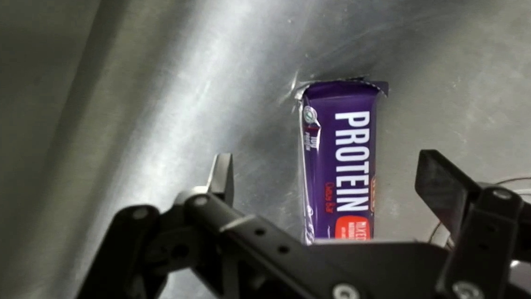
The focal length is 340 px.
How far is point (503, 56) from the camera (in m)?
0.184
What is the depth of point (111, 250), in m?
0.090
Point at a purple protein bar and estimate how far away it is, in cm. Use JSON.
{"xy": [339, 100], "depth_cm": 17.1}
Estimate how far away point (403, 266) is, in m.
0.086
